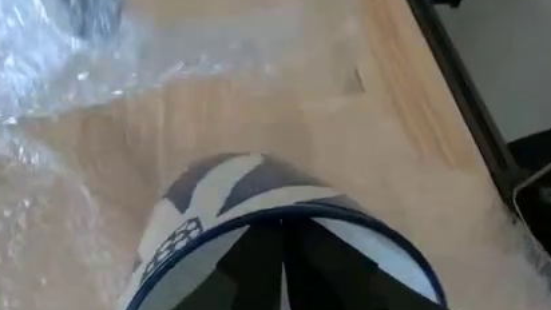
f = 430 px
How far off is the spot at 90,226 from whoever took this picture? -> 9 inches
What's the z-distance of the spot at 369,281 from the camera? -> 3 inches
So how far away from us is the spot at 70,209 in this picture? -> 9 inches
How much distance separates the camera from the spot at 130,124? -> 10 inches
